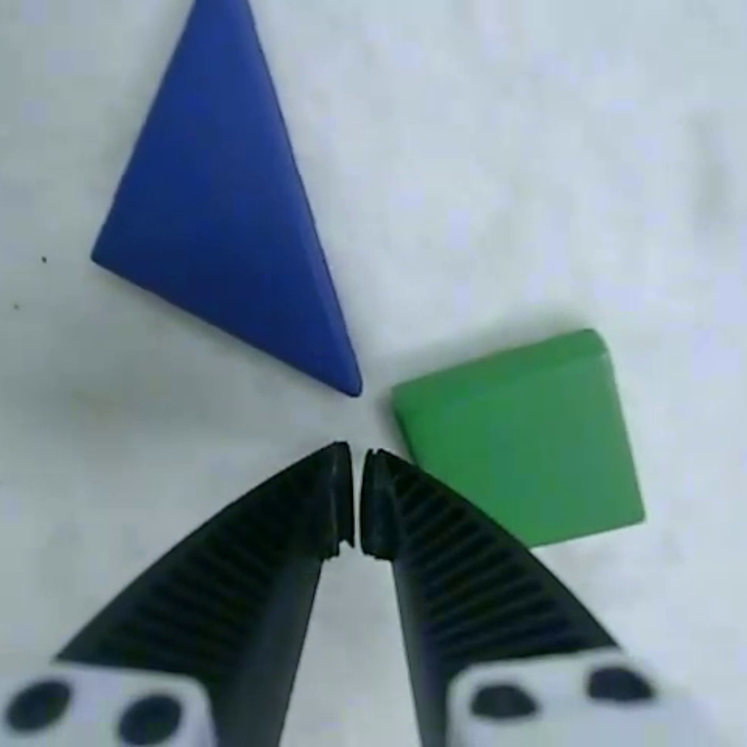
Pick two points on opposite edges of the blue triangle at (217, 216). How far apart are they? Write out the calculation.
Physical span ≈ 3.4 cm
Endpoints: (92, 254), (304, 190)
Span in the image = sqrt((304 - 92)^2 + (254 - 190)^2) = 221 px
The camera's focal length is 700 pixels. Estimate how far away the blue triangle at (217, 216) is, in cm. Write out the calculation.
Distance = focal length * physical span / span in the image = 700 * 3.4 / 221 = 10.8 cm
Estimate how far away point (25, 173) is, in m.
0.111
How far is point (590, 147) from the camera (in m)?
0.104
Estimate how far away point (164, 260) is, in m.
0.107
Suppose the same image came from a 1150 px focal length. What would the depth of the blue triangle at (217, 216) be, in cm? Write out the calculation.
Distance = focal length * physical span / span in the image = 1150 * 3.4 / 221 = 17.7 cm
